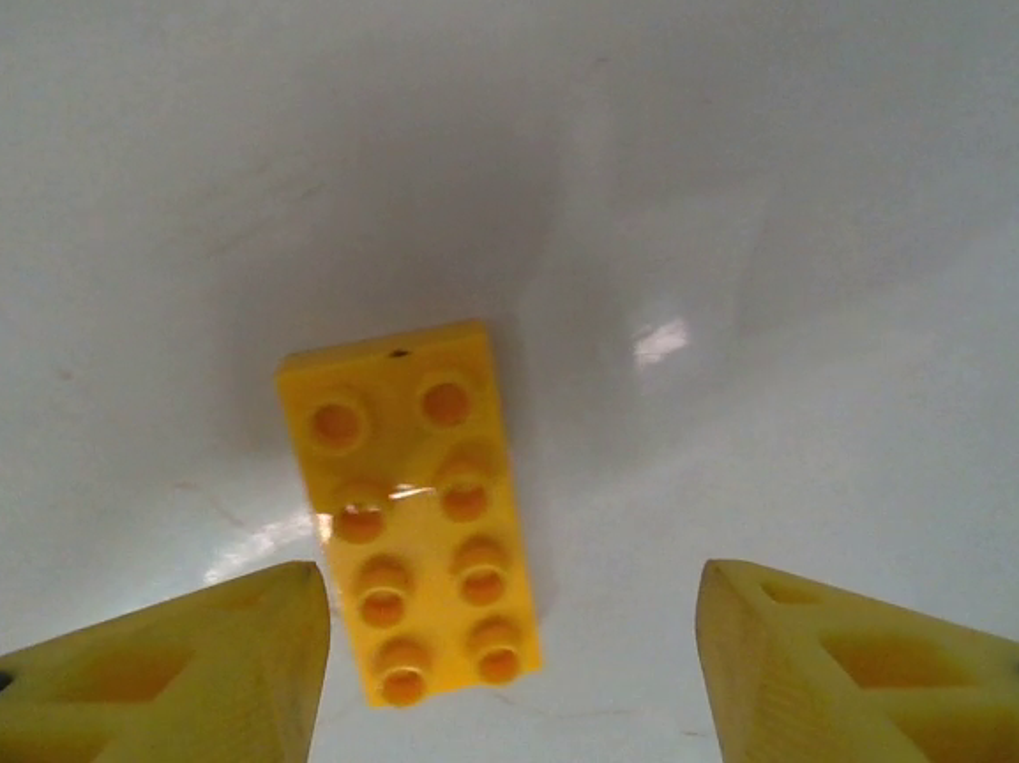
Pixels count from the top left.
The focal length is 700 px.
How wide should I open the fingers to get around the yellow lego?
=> 0.030 m.
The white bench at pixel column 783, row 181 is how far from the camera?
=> 0.110 m.
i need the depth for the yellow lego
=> 0.107 m.
